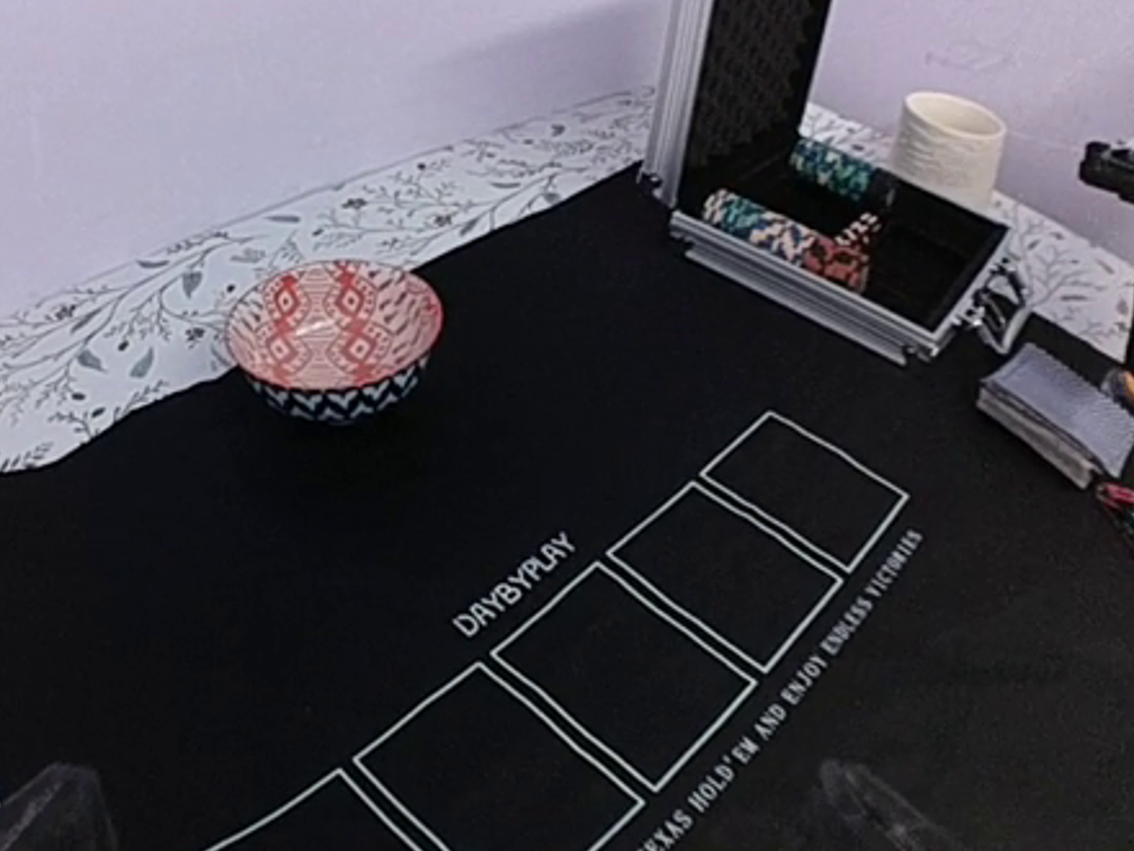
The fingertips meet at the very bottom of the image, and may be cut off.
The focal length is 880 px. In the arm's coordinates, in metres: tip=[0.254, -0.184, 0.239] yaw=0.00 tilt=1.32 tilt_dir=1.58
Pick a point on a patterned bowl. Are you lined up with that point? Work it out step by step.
Patterned bowl: pixel (331, 336)
Spot straight below the gripper: below the picture
Offset right in the picture ≈ -0.076 m
Offset up in the picture ≈ 0.375 m
Picture right, in the arm's axes = (cos(yaw), sin(yaw)) = (cos(0.00), sin(0.00)) = (1.000, 0.000)
Picture up, in the arm's axes = (-sin(yaw), cos(yaw)) = (0.000, 1.000)
Move = offset right × picture right + offset up × picture up = -0.076 × (1.000, 0.000) + 0.375 × (0.000, 1.000) = (-0.076, 0.375) m
Goal = tip + move = (0.254, -0.184) + (-0.076, 0.375) = (0.178, 0.191) m
Distance to move = √((-0.076)² + 0.375²) = 0.383 m
Lined up (within 0.02 m)? 0.383 ≥ 0.02, so no
